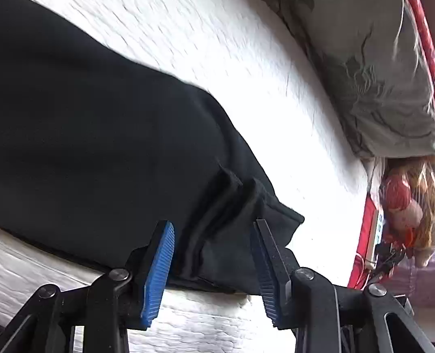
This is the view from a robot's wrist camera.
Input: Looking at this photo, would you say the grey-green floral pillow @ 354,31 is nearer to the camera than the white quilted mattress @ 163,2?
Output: Nope
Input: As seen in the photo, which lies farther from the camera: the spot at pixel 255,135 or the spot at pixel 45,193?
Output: The spot at pixel 255,135
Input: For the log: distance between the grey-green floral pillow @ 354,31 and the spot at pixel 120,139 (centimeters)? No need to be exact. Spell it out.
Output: Forty-one centimetres
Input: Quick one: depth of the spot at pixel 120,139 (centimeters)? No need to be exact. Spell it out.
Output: Sixteen centimetres
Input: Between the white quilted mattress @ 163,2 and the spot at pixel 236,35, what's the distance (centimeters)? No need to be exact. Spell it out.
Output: Ten centimetres
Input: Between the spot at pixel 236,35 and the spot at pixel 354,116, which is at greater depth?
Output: The spot at pixel 354,116
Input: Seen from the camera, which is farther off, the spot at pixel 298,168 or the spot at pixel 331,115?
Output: The spot at pixel 331,115
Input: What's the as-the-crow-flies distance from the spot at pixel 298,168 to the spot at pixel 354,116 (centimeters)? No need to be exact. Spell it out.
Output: Twenty-nine centimetres
